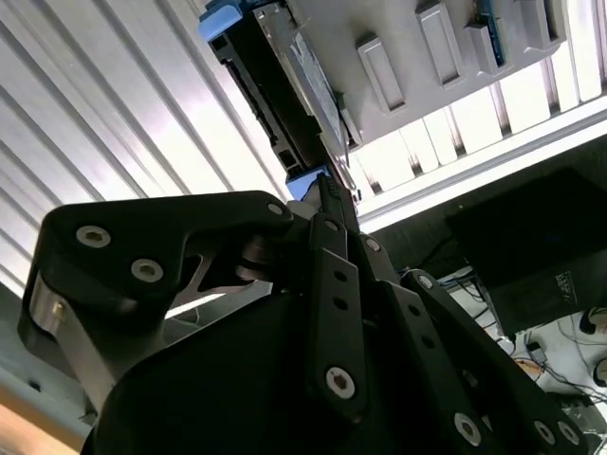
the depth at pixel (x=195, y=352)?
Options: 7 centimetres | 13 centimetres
7 centimetres
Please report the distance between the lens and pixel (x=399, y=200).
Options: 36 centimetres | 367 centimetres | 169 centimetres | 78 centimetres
36 centimetres
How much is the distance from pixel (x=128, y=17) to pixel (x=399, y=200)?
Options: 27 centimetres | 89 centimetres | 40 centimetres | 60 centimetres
27 centimetres
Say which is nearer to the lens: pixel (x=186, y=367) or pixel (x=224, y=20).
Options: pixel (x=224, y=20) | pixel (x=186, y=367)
pixel (x=186, y=367)
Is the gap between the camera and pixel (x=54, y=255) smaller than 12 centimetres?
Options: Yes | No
Yes
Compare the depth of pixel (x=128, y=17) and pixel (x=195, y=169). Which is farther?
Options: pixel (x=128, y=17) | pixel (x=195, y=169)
pixel (x=195, y=169)
